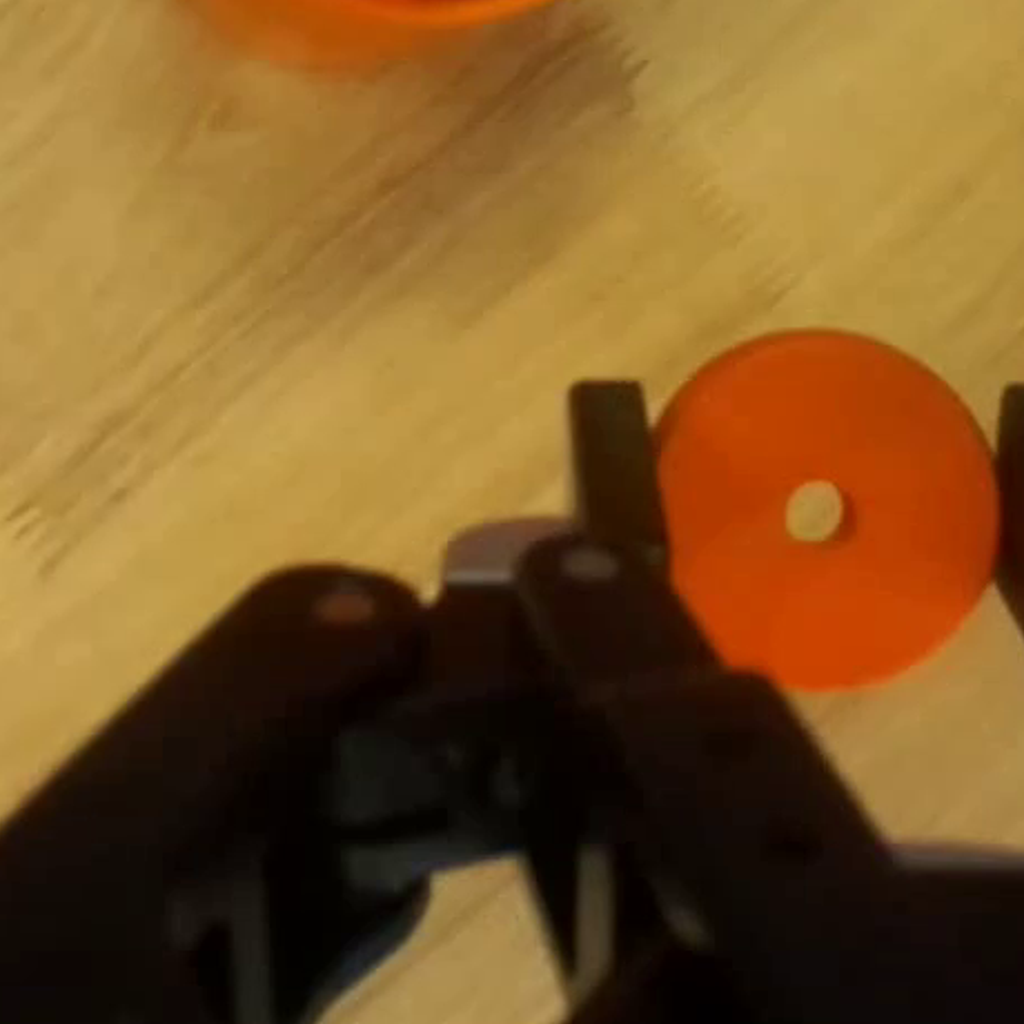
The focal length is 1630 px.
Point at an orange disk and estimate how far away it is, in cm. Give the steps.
Pixel: (820, 439)
Edges: (807, 332), (856, 685)
Size in pixels = √((856 − 807)² + (685 − 332)²) = 356 px
True size ≈ 3.6 cm
Distance from the camera = focal length × true size ÷ size in pixels = 1630 × 3.6 ÷ 356 = 16.5 cm
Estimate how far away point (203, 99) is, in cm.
27.4
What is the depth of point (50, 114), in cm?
26.8
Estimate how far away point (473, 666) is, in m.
0.121
